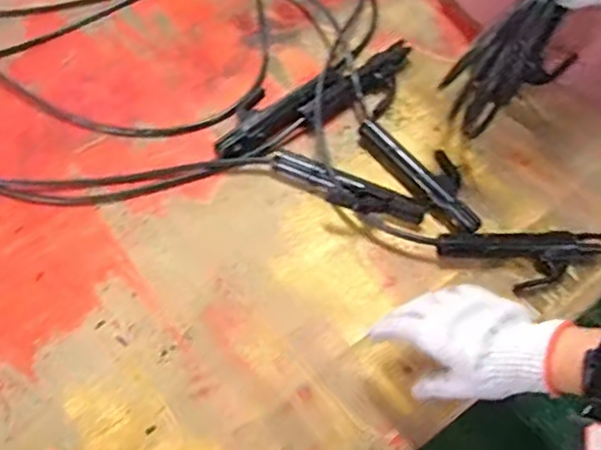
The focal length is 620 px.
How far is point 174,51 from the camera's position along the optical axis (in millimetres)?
888

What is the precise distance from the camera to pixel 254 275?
0.721m

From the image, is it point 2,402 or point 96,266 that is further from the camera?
point 96,266

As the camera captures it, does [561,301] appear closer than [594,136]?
Yes

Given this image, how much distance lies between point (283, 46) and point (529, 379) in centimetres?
59.2

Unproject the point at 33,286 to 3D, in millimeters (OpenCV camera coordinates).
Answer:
(-304, 70, 705)

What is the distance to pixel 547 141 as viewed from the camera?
0.820 m

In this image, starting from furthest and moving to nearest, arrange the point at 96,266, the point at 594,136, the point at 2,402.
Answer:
1. the point at 594,136
2. the point at 96,266
3. the point at 2,402

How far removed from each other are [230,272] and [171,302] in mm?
75

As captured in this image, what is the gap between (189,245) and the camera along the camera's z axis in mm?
740

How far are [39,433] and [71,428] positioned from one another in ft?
0.106

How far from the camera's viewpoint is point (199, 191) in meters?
0.770

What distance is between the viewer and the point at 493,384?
52.2 centimetres

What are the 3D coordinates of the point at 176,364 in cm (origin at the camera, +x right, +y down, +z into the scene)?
(-13.3, 14.9, 66.6)

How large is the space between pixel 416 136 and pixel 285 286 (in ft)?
0.877

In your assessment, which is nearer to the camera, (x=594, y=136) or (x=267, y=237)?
(x=267, y=237)

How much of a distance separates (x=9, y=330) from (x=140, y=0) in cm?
51.9

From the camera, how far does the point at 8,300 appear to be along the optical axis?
2.291 feet

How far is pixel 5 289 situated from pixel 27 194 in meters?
0.122

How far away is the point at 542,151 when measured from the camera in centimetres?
81.0

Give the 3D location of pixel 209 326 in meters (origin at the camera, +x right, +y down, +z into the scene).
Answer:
(-0.101, 0.113, 0.689)

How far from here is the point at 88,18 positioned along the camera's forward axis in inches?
35.84

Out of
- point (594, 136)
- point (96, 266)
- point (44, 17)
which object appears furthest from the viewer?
point (44, 17)
